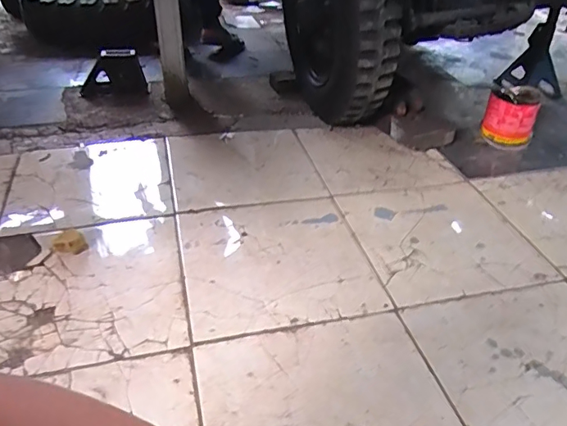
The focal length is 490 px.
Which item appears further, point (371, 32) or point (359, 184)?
point (359, 184)

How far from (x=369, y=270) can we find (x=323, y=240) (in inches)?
5.54

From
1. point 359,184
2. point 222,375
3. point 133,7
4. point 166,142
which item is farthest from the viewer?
point 133,7

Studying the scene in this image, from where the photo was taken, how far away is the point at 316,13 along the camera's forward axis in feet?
4.688

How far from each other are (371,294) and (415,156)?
0.627m

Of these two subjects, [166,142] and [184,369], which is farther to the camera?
[166,142]

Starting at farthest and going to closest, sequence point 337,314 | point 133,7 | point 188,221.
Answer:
point 133,7
point 188,221
point 337,314

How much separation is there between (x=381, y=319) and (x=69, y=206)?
795 millimetres

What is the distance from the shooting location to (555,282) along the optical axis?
3.484ft

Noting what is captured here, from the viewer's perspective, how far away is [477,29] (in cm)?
137.8

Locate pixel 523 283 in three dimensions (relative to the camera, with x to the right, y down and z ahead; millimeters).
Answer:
(514, 150, 1057)

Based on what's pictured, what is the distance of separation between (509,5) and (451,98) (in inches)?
26.10

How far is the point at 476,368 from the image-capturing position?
2.862 feet

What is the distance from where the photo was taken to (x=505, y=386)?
848mm

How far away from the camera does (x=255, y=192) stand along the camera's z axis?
1.298 metres

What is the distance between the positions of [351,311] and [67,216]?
0.722m

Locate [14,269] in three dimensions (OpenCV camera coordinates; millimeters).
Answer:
(-572, 119, 1047)

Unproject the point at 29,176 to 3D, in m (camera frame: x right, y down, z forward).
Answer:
(-0.659, -0.094, 1.276)

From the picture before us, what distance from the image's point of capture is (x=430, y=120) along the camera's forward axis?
1587 mm

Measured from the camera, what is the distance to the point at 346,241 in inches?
45.01

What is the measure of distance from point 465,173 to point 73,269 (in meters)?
1.058

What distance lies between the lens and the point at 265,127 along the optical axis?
163.8 centimetres

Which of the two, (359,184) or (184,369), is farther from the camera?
(359,184)
